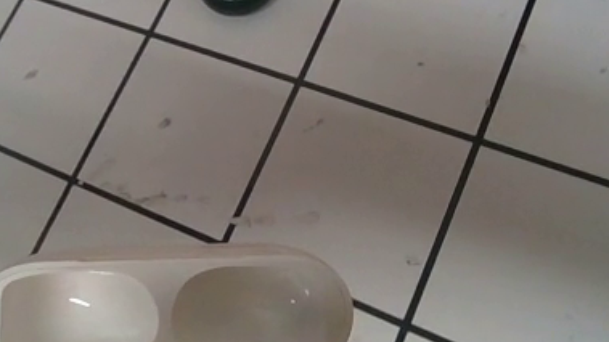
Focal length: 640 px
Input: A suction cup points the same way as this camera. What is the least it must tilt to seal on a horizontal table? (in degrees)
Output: 20 degrees
